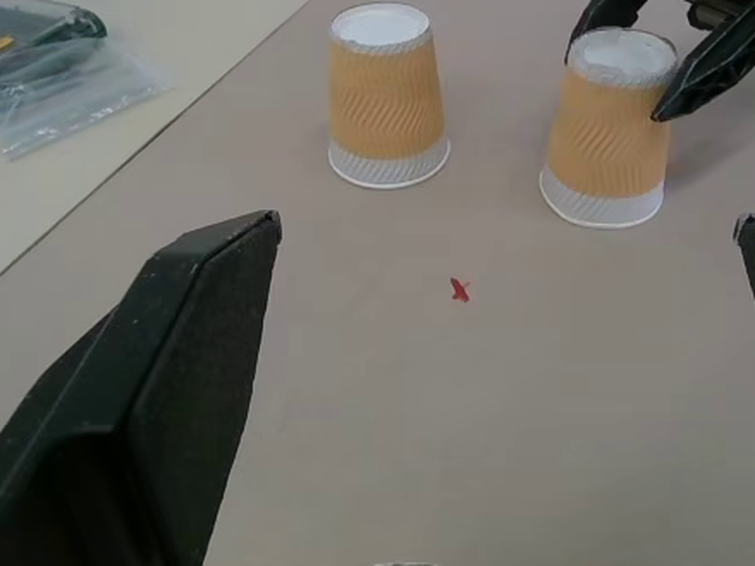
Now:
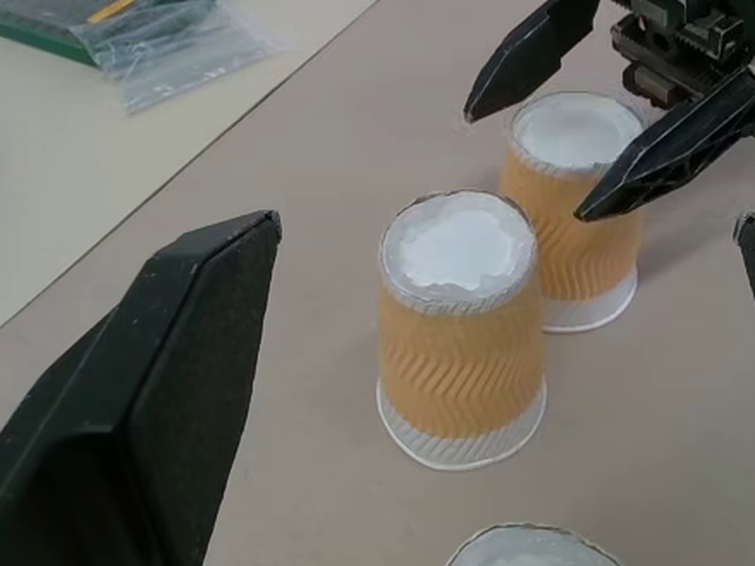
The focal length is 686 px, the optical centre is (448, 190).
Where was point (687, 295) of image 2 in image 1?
[585, 311]
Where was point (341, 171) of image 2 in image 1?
[235, 208]
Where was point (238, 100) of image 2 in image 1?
[126, 140]
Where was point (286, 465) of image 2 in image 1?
hidden
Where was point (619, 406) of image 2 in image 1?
[521, 430]
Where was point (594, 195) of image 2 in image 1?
moved
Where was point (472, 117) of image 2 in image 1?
moved
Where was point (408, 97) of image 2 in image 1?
[305, 128]
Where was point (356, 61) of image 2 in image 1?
[252, 94]
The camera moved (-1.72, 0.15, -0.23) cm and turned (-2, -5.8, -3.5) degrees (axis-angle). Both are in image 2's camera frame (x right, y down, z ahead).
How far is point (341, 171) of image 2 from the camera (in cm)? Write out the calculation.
Match in image 1: (235, 208)
Lens distortion: small
Without the rotation = (235, 208) rotated by (2, 5.8, 3.5) degrees = (309, 173)
Shift in x = 309 - 341 = -32 px
Pixels from centre = 309 - 448 = -139 px
Depth = (focal length × move right - pixels from centre × move ahead) / shift = (686 × (-1.72) - (-139) × (-0.23)) / (-32) = (-1179.92 - 31.97) / (-32) = -1211.89 / (-32) = 37.9 cm
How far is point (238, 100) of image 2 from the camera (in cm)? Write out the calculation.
Match in image 1: (126, 140)
Lens distortion: small
Without the rotation = (126, 140) rotated by (2, 5.8, 3.5) degrees = (210, 102)
Shift in x = 210 - 238 = -28 px
Pixels from centre = 210 - 448 = -238 px
Depth = (focal length × move right - pixels from centre × move ahead) / shift = (686 × (-1.72) - (-238) × (-0.23)) / (-28) = (-1179.92 - 54.74) / (-28) = -1234.66 / (-28) = 44.1 cm
